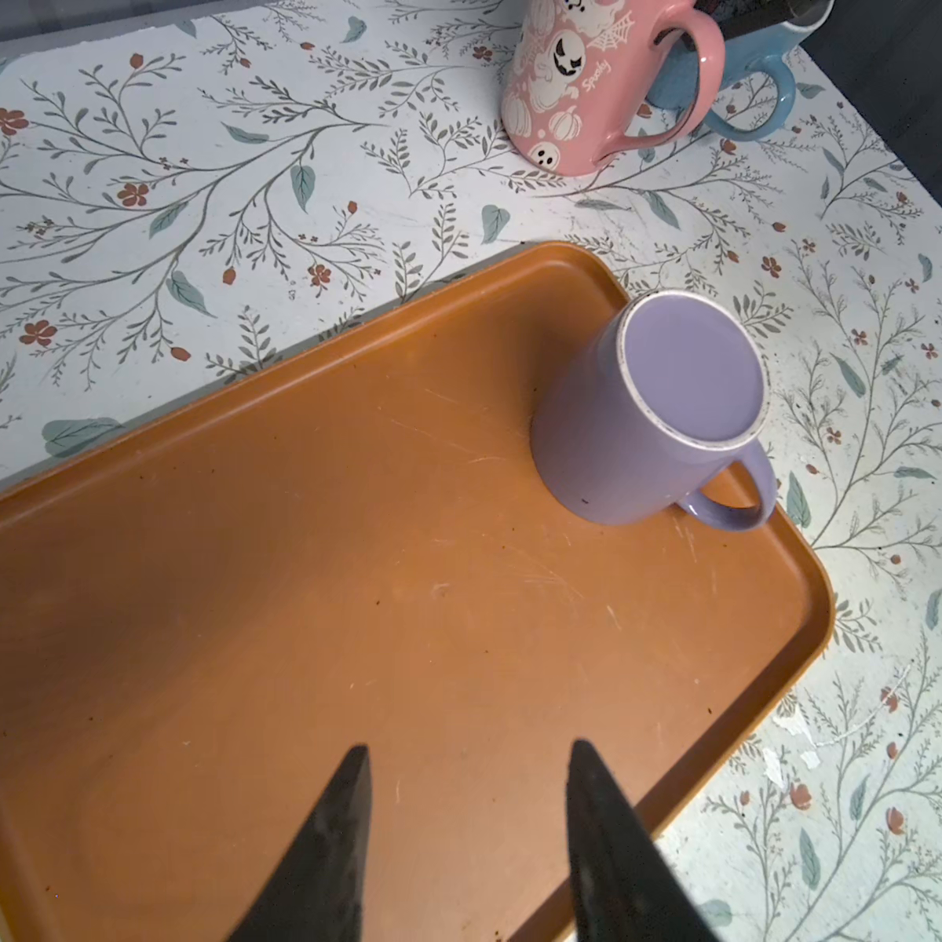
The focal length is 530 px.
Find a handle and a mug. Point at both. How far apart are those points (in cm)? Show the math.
Handle: pixel (727, 518), depth ≈ 27.8 cm
Mug: pixel (586, 63), depth ≈ 29.3 cm
Offset across the image ≈ 24.5 cm
Depth offset = 29.3 − 27.8 = 1.5 cm
Total distance = √(offset across the image² + depth offset²) = √(24.5² + 1.5²) = 24.5 cm
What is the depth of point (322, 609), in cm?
24.3
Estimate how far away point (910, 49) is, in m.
0.462
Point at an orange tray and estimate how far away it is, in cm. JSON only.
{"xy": [308, 574], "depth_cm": 24.7}
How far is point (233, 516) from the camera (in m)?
0.247
